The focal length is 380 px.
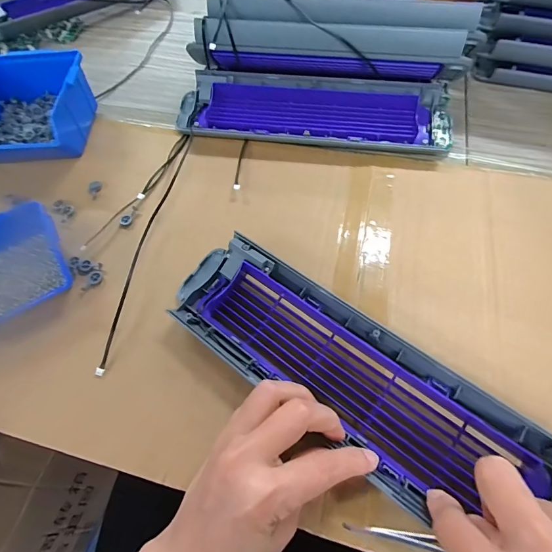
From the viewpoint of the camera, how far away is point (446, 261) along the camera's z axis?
0.330m

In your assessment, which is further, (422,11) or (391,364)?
(422,11)

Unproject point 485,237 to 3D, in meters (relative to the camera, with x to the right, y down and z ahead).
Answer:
(0.185, -0.035, 0.340)

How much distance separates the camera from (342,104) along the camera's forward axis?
1.372 feet

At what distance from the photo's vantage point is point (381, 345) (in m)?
0.269

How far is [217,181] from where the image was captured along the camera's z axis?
373mm

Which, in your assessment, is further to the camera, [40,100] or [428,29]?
[40,100]

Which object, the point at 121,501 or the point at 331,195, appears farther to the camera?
the point at 121,501

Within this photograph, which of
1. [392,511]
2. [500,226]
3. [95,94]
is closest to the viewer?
[392,511]

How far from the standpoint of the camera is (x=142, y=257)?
336 millimetres

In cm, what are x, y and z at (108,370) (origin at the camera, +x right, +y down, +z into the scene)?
(-12.8, 7.2, 29.1)

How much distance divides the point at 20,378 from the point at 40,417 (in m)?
0.037

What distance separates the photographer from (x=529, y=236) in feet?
1.097

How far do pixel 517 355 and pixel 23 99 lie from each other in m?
0.567

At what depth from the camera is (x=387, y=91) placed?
411mm

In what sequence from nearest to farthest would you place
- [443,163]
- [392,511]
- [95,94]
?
[392,511] → [443,163] → [95,94]

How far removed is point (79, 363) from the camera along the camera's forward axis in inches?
11.42

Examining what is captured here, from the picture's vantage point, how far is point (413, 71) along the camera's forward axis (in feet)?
1.300

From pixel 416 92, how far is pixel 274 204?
203 millimetres

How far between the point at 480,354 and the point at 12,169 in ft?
1.578

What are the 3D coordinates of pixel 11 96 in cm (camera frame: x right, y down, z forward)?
(-31.2, -21.1, 42.4)

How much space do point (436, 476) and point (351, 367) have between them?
0.080 m

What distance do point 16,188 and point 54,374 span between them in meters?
0.219
